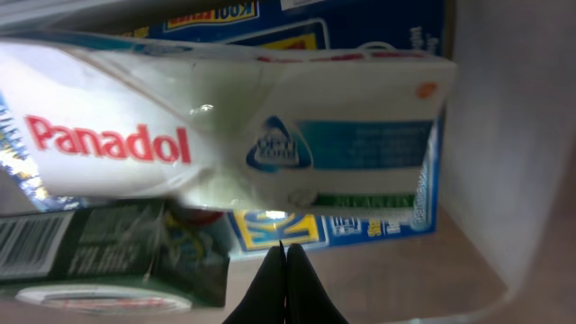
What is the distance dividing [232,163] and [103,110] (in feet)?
0.125

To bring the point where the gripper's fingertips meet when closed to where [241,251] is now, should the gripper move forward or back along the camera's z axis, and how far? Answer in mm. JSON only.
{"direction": "forward", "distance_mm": 35}

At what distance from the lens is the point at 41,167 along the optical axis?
0.293 ft

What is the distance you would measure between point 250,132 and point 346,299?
0.572 feet

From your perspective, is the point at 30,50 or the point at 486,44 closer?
the point at 30,50

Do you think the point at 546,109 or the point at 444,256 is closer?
the point at 546,109

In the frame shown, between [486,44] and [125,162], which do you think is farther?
[486,44]

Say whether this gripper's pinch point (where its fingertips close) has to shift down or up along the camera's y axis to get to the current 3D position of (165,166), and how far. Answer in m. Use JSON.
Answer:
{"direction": "up", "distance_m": 0.033}

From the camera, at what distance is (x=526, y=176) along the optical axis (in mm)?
157

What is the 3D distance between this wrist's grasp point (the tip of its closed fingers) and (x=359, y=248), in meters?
0.102

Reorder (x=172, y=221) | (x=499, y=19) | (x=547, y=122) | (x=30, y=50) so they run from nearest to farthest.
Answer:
(x=30, y=50), (x=172, y=221), (x=499, y=19), (x=547, y=122)

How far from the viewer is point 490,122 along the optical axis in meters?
0.141

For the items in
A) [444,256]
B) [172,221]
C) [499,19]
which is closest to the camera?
[172,221]

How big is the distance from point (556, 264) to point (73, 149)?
0.272 m

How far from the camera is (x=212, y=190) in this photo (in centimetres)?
9.1

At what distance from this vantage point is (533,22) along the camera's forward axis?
0.119 metres

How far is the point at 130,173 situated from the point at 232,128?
36 mm

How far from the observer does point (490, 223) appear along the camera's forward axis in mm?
173

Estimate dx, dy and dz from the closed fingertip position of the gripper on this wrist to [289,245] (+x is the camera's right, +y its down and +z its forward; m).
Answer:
(0.002, 0.003, 0.034)

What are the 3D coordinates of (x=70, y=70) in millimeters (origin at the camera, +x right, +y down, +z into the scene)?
(-56, -24, 76)

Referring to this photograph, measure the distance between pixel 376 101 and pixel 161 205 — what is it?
0.237 ft

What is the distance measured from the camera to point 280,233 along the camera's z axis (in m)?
0.126

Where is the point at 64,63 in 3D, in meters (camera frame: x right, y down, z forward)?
(-0.057, -0.025, 0.075)

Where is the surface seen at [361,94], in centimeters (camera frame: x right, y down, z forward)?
(2.0, -1.8, 7.7)

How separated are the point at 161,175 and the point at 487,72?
0.464 feet

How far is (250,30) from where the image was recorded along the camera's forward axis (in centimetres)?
9.2

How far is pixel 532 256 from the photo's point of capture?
0.187 m
